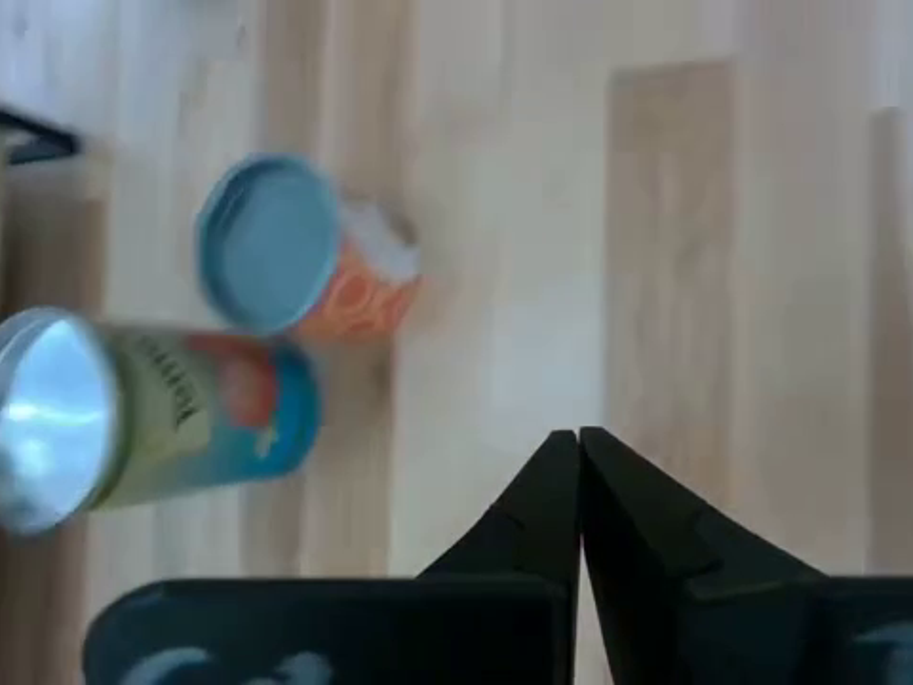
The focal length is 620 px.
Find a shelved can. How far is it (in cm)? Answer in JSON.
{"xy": [124, 415], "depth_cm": 18.6}
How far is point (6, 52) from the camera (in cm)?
36.1
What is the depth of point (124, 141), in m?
0.33
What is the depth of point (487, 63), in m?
0.26
